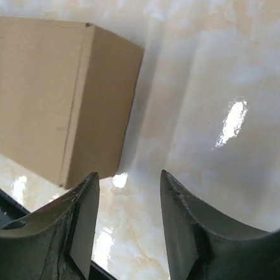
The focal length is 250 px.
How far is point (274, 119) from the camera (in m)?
0.13
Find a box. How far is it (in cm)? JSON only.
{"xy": [28, 90], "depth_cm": 15.4}
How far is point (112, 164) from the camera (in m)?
0.18
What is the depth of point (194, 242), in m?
0.07
